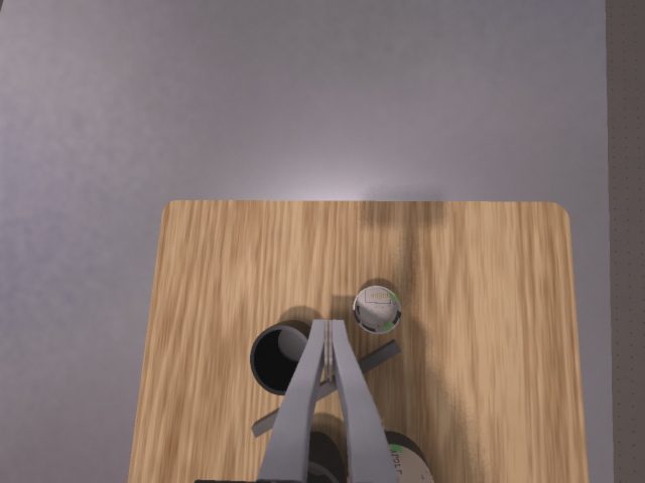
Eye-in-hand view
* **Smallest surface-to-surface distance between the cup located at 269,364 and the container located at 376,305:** 3.8 cm
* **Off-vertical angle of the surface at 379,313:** 90°
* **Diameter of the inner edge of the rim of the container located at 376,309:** 3.6 cm
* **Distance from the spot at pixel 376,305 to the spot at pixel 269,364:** 10.6 cm
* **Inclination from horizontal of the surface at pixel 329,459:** 87°
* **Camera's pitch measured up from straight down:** 11°
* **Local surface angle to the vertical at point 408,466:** 0°
